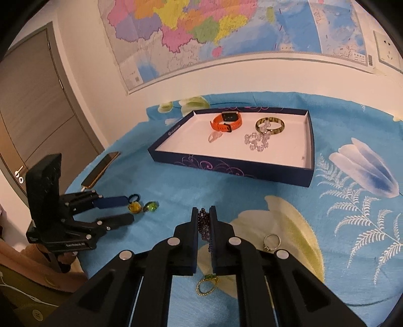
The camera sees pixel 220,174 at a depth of 0.235 m.
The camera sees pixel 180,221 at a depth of 0.193 m.
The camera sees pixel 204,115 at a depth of 0.396 m.
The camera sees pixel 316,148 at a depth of 0.207 m.
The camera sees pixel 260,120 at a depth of 0.303 m.
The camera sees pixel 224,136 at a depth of 0.308 m.
